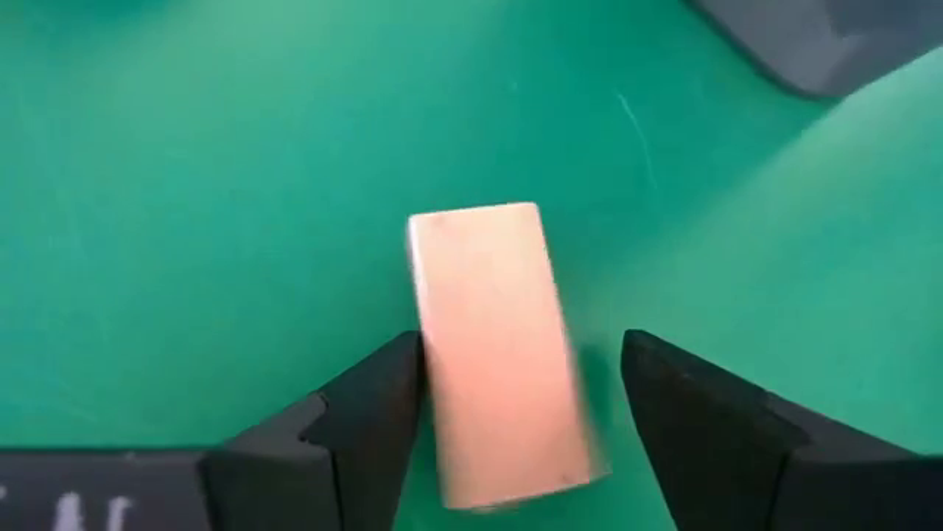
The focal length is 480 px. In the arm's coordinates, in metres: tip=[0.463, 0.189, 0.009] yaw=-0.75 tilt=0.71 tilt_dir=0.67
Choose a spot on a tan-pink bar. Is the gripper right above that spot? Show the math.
Tan-pink bar: at (516, 440)
Where the gripper would land: (519, 350)
Offset right in the image ≈ -0.003 m
Offset up in the image ≈ -0.019 m
Image right, in the arm's axes = (cos(yaw), sin(yaw)) = (cos(-0.75), sin(-0.75)) = (0.732, -0.682)
Image up, in the arm's axes = (-sin(yaw), cos(yaw)) = (0.682, 0.732)
Move = offset right × image right + offset up × image up = -0.003 × (0.732, -0.682) + (-0.019) × (0.682, 0.732) = (-0.015, -0.012) m
Goal = tip + move = (0.463, 0.189) + (-0.015, -0.012) = (0.448, 0.177) m
Distance to move = √((-0.015)² + (-0.012)²) = 0.019 m
Lined up (within 0.02 m)? 0.019 < 0.02, so yes
